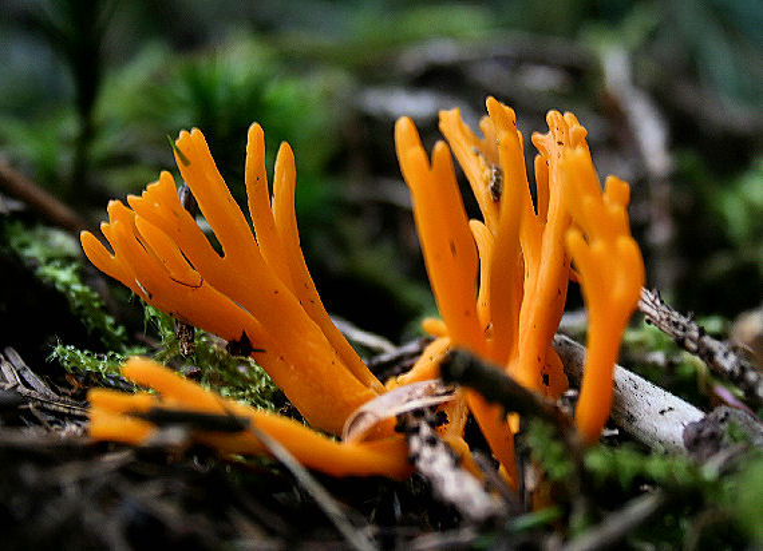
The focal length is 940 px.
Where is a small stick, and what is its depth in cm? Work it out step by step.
Pixel: (637, 403)
Opposite edges: (554, 344), (686, 448)
Apparent span = √((686 − 554)² + (448 − 344)²) = 168 px
True span ≈ 2.2 cm
Distance from the camera = focal length × true span / apparent span = 940 × 2.2 / 168 = 12.3 cm
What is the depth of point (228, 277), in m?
0.125
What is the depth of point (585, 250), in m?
0.106
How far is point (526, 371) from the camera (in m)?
0.122
